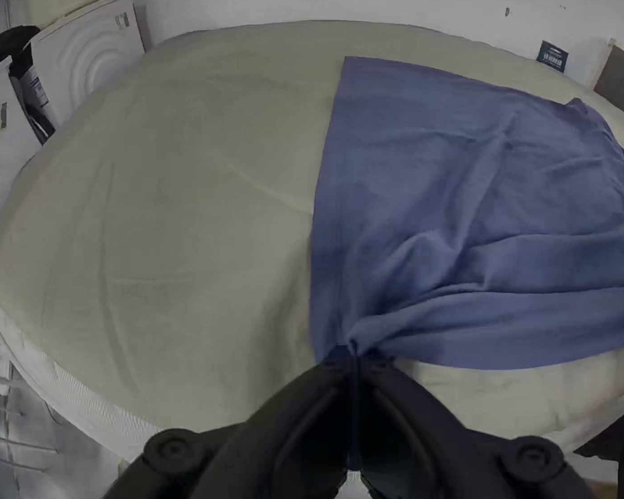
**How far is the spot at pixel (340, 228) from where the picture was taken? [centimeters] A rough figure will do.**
17 centimeters

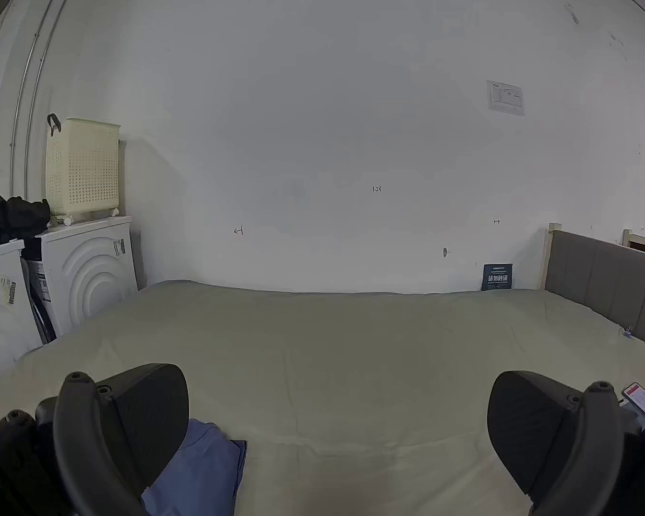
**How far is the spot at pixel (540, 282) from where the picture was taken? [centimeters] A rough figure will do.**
113 centimeters

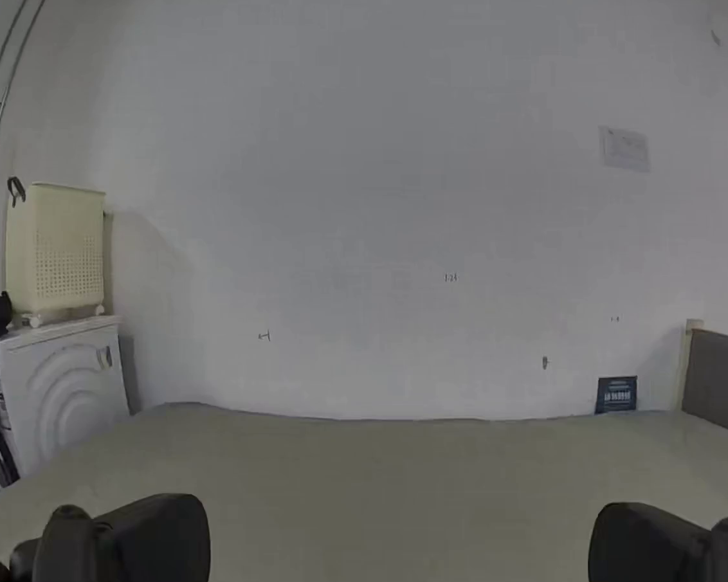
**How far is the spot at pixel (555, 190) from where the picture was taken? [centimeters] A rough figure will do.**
111 centimeters

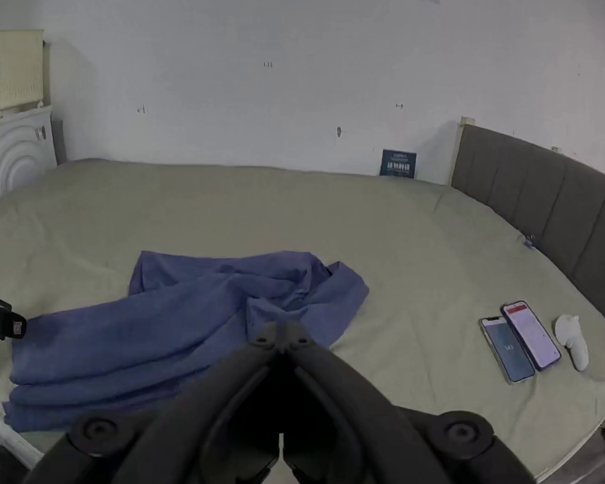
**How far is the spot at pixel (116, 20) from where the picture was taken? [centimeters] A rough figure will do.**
74 centimeters

